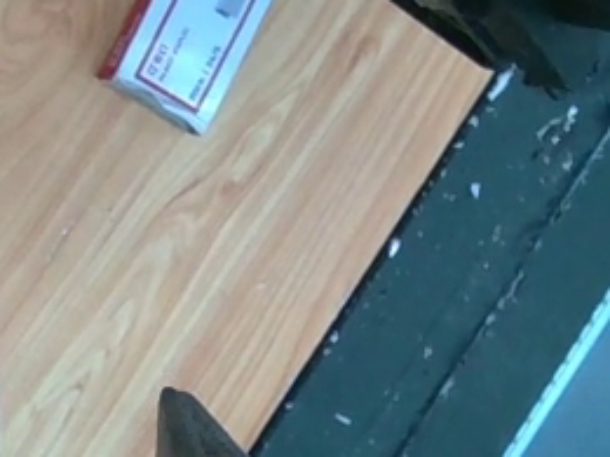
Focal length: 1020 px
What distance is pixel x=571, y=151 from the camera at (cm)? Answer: 45.8 cm
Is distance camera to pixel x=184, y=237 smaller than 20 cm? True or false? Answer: false
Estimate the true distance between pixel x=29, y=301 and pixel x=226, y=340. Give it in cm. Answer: 8.2 cm
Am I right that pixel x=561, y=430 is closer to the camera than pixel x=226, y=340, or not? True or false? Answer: false
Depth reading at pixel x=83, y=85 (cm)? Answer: 32.3 cm
